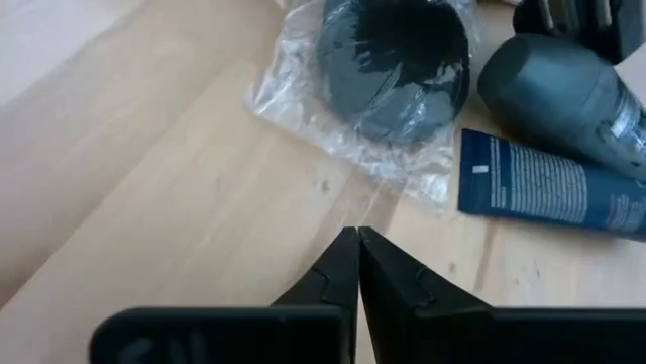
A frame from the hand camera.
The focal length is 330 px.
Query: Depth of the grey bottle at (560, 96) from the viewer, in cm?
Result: About 14.5 cm.
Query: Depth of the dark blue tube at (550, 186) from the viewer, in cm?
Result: About 14.7 cm.
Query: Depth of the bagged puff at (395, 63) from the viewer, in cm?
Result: About 14.4 cm.
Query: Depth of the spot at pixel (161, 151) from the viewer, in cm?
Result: About 12.0 cm.
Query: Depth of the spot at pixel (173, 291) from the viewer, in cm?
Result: About 10.4 cm.
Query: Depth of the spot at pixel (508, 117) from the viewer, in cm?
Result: About 15.9 cm.
